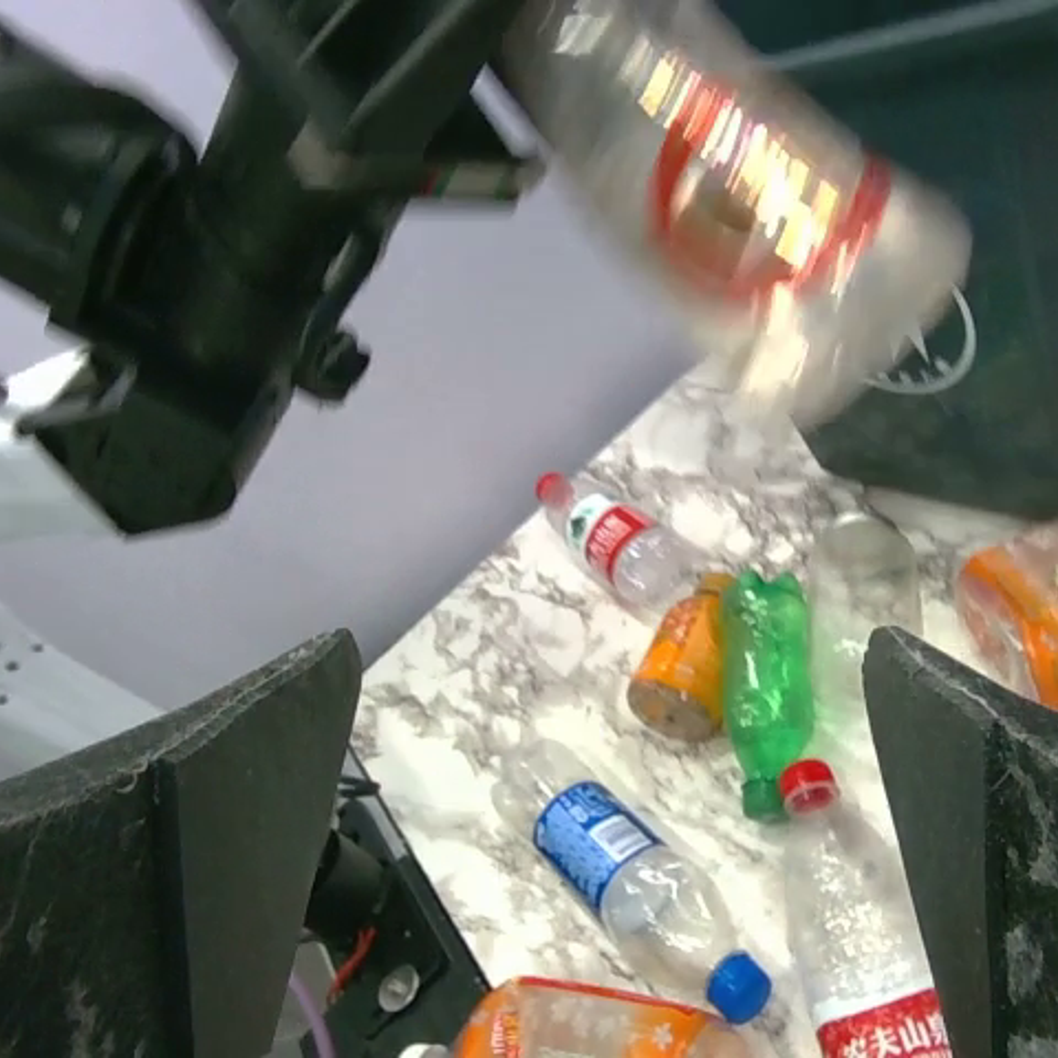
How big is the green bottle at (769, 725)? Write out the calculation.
Actual size ≈ 15.4 cm
Endpoints: (765, 580), (772, 818)
Size in pixels = √((772 - 765)² + (818 - 580)²) = 238 px
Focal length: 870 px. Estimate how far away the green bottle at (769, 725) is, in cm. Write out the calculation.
Distance = focal length × actual size / size in pixels = 870 × 15.4 / 238 = 56.3 cm
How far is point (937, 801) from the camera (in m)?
0.111
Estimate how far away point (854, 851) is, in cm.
46.5
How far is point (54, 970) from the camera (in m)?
0.073
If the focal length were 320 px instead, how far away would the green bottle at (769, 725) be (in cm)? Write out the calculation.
Distance = focal length × actual size / size in pixels = 320 × 15.4 / 238 = 20.7 cm
